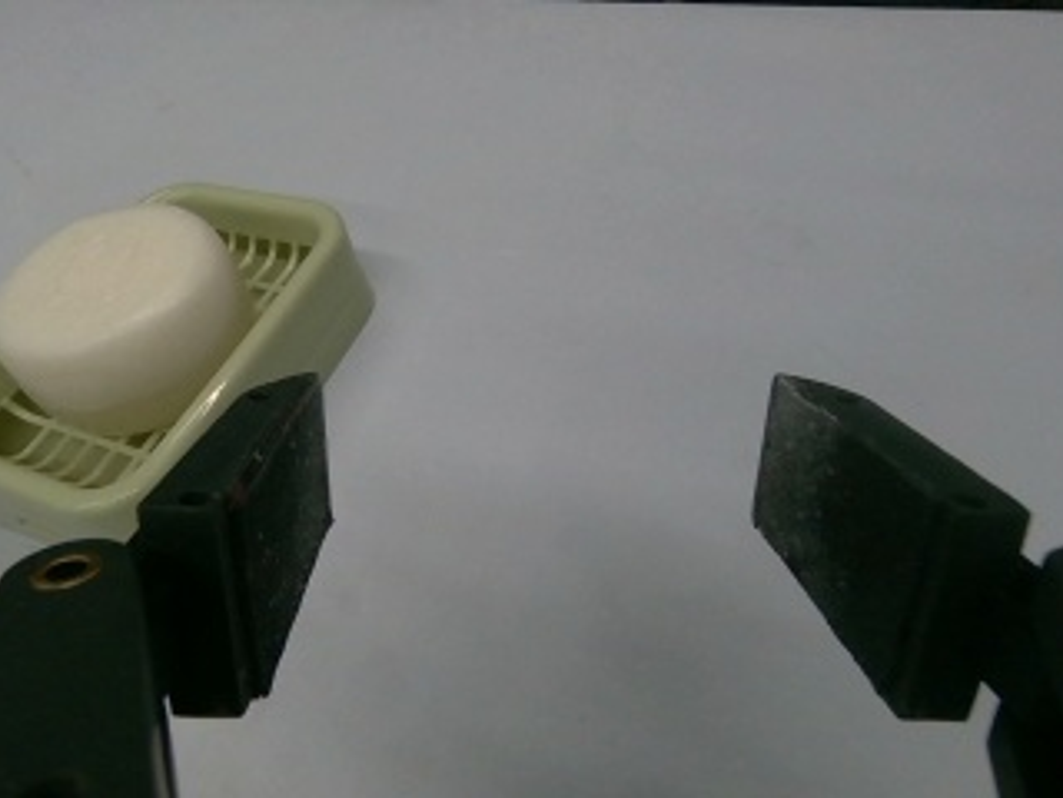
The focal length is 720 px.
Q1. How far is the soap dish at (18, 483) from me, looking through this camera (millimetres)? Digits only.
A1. 176

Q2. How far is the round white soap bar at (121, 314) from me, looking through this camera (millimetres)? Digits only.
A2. 183

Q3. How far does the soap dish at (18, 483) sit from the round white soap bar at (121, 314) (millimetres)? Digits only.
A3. 48

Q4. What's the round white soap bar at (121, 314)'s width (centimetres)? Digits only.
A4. 6.3

